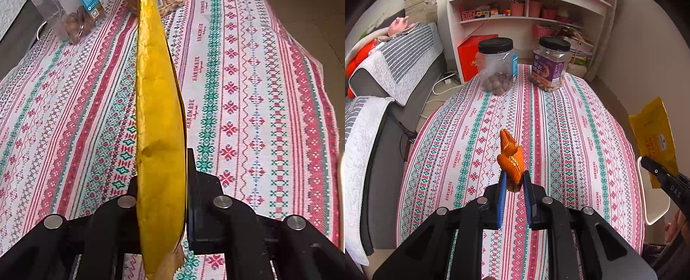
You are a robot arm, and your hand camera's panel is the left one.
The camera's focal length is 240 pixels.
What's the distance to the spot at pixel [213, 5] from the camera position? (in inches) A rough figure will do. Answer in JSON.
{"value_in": 14}
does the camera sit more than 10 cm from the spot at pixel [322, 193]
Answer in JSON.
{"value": true}
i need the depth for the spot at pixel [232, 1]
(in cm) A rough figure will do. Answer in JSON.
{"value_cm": 36}
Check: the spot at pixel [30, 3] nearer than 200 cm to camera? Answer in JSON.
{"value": true}
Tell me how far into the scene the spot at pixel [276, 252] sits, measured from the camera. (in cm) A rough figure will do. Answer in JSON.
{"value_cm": 7}
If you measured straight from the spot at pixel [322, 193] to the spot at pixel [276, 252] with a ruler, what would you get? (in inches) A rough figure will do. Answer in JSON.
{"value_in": 7}
